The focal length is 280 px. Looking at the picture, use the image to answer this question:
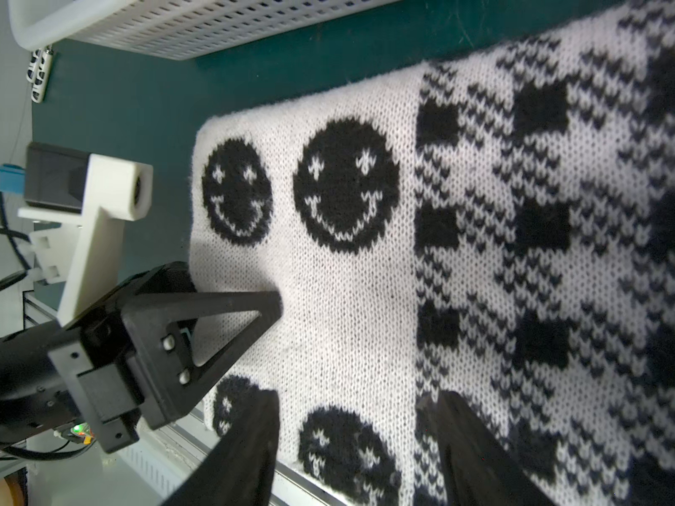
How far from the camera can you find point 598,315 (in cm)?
10.8

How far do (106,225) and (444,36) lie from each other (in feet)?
0.72

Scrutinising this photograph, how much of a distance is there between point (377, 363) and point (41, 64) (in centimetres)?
65.8

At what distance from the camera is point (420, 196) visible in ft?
0.46

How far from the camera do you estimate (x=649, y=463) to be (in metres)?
0.10

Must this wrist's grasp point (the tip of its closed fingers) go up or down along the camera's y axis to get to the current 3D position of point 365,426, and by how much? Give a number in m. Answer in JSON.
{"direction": "down", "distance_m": 0.040}

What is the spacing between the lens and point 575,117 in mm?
110

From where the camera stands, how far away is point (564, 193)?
0.368 feet

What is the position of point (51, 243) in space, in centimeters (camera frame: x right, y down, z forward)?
(-16.7, -0.5, 16.9)

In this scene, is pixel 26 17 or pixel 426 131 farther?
pixel 26 17

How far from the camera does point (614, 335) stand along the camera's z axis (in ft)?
0.35

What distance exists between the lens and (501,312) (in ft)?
0.41

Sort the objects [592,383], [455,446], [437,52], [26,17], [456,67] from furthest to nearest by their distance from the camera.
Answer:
[26,17]
[437,52]
[456,67]
[592,383]
[455,446]

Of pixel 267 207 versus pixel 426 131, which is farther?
pixel 267 207

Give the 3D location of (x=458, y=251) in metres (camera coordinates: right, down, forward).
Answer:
(0.057, -0.001, 0.132)

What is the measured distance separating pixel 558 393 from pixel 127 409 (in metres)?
0.20

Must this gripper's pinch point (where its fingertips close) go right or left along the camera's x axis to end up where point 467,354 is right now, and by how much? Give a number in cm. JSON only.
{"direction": "right", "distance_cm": 5.4}

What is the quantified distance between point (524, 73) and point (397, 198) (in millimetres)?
71

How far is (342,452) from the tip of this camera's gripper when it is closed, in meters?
0.09

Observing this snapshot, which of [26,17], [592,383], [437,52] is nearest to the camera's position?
[592,383]

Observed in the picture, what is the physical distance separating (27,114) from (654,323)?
2.699 feet

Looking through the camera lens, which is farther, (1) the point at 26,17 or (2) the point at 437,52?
(1) the point at 26,17

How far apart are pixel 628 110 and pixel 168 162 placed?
13.95 inches

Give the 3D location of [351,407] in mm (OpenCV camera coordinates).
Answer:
(8, 83, 163)

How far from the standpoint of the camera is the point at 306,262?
0.17 metres

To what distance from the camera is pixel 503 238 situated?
12.3 centimetres

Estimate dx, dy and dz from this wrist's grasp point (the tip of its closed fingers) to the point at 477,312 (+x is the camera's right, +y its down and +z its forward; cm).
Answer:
(5.7, -2.5, 3.4)
